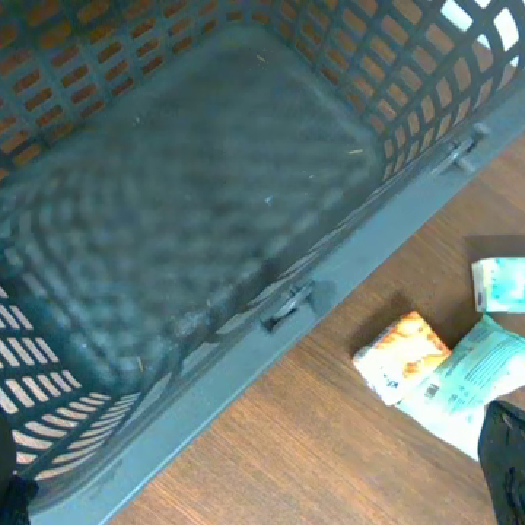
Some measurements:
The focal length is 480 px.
Side offset from my fingertips to the grey basket @ (76, 282)?
14.7 centimetres left to line up with the grey basket @ (76, 282).
Could you estimate how far the grey basket @ (76, 282) is from the camera?
Somewhere near 39.8 centimetres.
